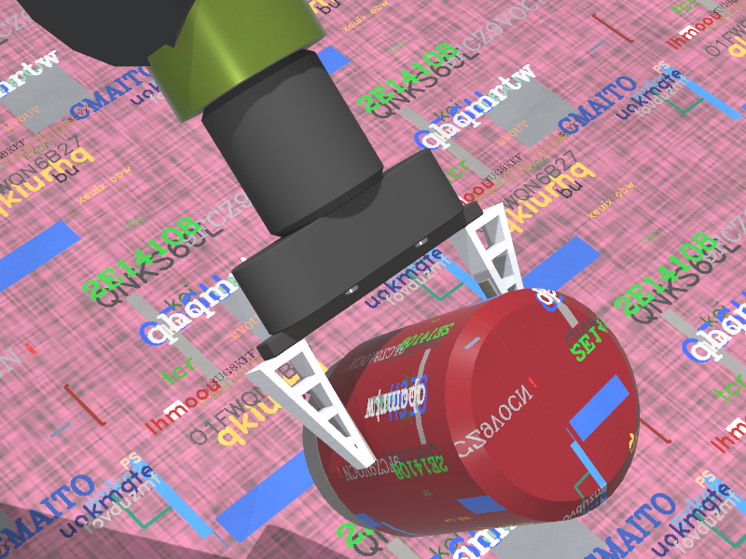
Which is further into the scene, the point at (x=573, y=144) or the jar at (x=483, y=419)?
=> The point at (x=573, y=144).
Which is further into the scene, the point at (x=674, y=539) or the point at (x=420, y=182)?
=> The point at (x=674, y=539).
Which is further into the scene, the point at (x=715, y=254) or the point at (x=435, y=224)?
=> The point at (x=715, y=254).
